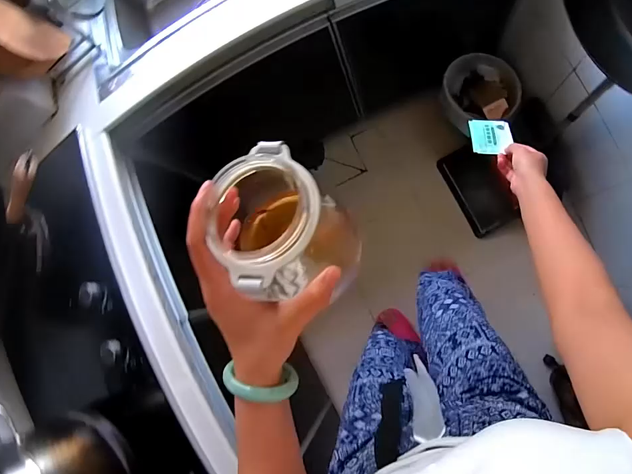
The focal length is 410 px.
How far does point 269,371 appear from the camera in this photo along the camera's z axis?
0.328 metres

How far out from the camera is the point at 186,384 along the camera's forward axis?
0.661m

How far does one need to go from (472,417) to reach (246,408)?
1.031ft

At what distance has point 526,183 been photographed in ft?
1.708

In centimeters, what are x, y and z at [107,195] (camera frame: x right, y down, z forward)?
(-38.9, -8.4, 69.1)

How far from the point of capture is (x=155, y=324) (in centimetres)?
65.9

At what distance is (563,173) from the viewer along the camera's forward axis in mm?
1014

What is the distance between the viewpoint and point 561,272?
1.330 ft

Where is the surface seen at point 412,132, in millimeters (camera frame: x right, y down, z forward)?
(334, -381, 1415)

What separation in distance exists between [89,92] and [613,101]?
3.751 ft

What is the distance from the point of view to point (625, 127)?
696mm

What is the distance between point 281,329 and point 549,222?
0.364m

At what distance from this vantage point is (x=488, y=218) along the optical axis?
52.52 inches

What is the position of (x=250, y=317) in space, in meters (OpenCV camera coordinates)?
(-0.051, 0.060, 0.306)

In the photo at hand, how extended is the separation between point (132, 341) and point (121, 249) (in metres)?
0.159

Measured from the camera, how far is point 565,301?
377 millimetres
